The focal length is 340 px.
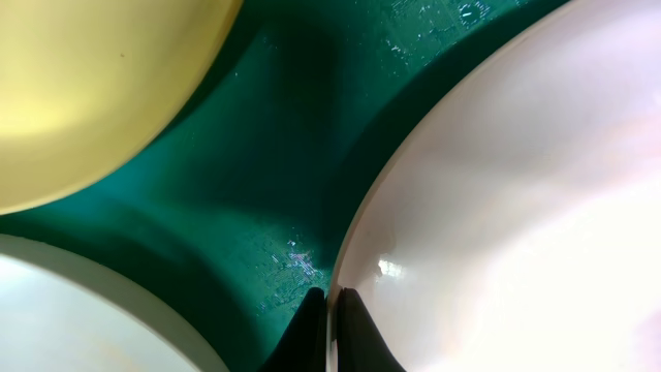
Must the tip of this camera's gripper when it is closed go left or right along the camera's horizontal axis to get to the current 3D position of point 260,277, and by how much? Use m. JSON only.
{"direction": "left", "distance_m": 0.022}

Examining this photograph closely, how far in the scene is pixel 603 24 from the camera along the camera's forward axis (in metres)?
0.075

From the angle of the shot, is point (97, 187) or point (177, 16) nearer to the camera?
point (177, 16)

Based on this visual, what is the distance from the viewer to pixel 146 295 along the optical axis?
4.19 inches

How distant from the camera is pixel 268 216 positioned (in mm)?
99

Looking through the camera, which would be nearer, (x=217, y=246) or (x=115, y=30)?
(x=115, y=30)

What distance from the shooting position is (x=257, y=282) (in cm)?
10.8

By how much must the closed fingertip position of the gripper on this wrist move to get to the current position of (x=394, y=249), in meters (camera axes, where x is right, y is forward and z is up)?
(0.019, 0.003, 0.016)

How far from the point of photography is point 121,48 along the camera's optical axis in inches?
3.04

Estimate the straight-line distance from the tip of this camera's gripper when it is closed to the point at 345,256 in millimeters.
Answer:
14

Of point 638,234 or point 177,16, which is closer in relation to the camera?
point 177,16

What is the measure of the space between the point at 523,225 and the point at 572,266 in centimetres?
2.3

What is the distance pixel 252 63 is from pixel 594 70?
0.083 meters

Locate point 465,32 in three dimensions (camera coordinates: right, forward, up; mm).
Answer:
(32, 79, 37)

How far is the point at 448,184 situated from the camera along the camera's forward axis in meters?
0.090

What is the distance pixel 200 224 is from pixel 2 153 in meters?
0.052

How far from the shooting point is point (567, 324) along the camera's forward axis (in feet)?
0.364

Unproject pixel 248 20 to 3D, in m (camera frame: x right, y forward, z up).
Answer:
(-0.020, 0.080, 0.040)

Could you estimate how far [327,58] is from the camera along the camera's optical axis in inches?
3.28

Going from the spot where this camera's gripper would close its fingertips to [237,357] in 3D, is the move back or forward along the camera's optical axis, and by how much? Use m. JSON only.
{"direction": "forward", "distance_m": 0.023}

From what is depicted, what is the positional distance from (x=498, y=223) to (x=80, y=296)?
12.6cm

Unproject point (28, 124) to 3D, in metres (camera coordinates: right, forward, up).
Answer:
(-0.078, 0.085, 0.016)

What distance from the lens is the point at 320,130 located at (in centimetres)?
9.0

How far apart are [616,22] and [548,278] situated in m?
0.072
